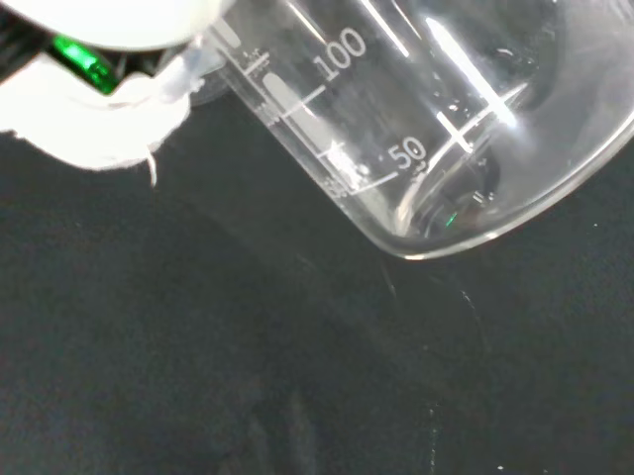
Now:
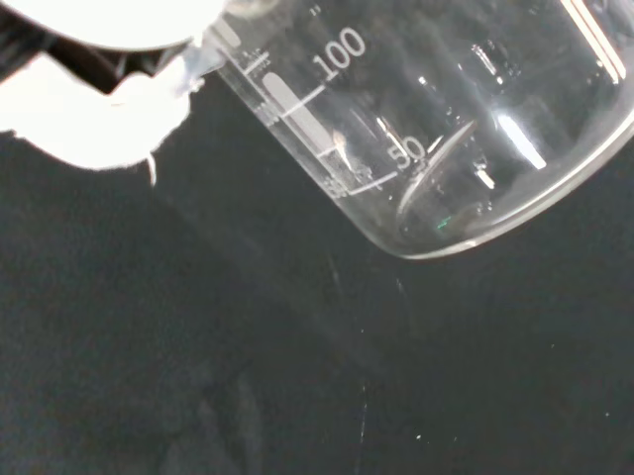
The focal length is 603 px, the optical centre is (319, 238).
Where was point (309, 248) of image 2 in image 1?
[360, 259]
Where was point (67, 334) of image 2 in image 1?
[116, 349]
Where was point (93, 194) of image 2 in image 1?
[139, 211]
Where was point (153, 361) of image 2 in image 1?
[200, 377]
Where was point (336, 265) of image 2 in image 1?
[391, 276]
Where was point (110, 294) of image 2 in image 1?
[157, 308]
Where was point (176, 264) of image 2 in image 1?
[222, 278]
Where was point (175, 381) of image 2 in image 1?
[224, 399]
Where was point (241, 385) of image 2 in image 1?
[293, 404]
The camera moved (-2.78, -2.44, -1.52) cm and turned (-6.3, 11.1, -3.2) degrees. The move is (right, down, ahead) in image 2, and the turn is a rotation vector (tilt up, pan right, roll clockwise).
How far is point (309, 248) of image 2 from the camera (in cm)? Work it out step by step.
Match in image 1: (360, 259)
Lens distortion: small
With the camera's turn undone = (360, 259) rotated by (6.3, -11.1, 3.2) degrees = (243, 191)
Disparity in x = 243 - 309 = -66 px
Pixels from centre = 243 - 319 = -76 px
Depth = (focal length · move right - pixels from centre · move ahead) / disparity = (603 · (-2.78) - (-76) · (-1.52)) / (-66) = (-1676.34 - 115.52) / (-66) = -1791.86 / (-66) = 27.1 cm
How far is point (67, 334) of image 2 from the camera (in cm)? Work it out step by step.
Match in image 1: (116, 349)
Lens distortion: small
With the camera's turn undone = (116, 349) rotated by (6.3, -11.1, 3.2) degrees = (-26, 273)
Disparity in x = -26 - 67 = -93 px
Pixels from centre = -26 - 319 = -345 px
Depth = (focal length · move right - pixels from centre · move ahead) / disparity = (603 · (-2.78) - (-345) · (-1.52)) / (-93) = (-1676.34 - 524.4) / (-93) = -2200.74 / (-93) = 23.7 cm
